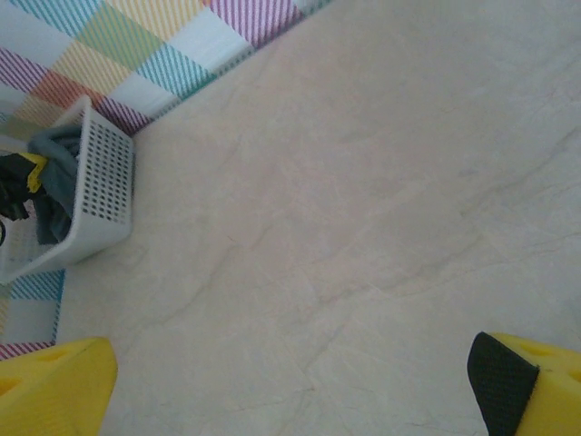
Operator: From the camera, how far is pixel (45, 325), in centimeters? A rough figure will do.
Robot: Around 75 cm
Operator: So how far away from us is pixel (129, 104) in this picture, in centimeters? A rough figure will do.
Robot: Around 62 cm
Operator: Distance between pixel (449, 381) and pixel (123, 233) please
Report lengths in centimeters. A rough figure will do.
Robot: Around 52 cm
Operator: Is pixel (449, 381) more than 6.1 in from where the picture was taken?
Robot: Yes
